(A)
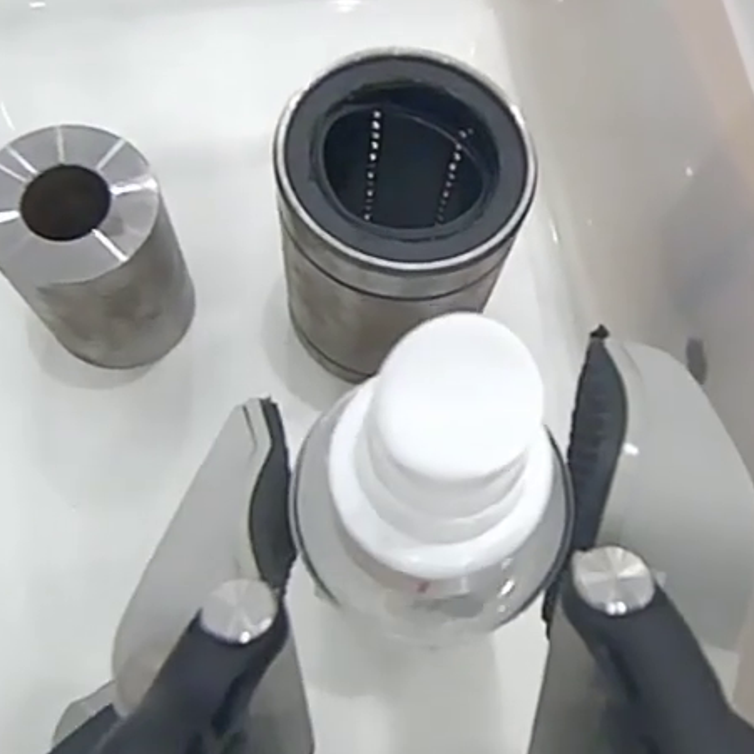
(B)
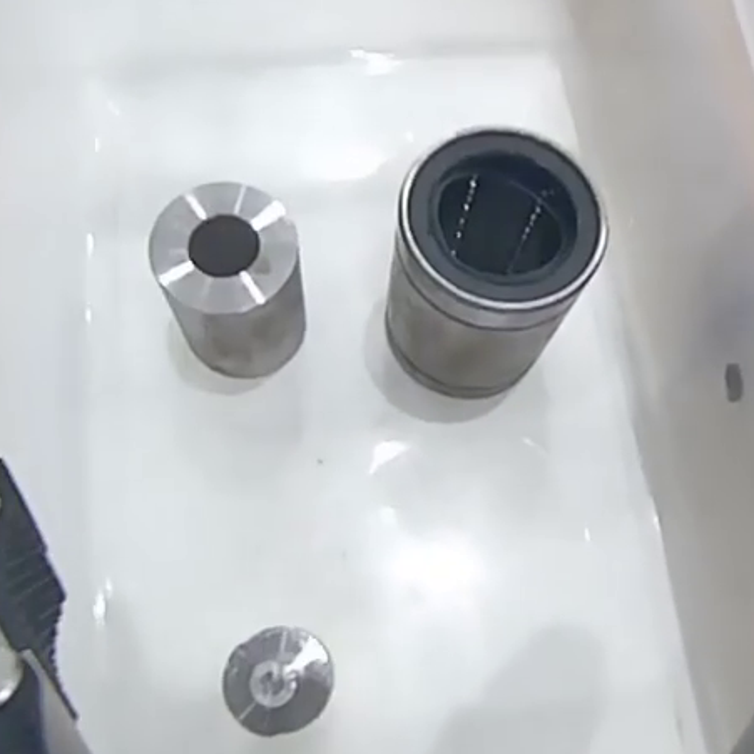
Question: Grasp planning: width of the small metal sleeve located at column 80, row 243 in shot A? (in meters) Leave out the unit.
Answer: 0.036

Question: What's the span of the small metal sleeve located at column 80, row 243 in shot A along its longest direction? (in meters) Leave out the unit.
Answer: 0.058

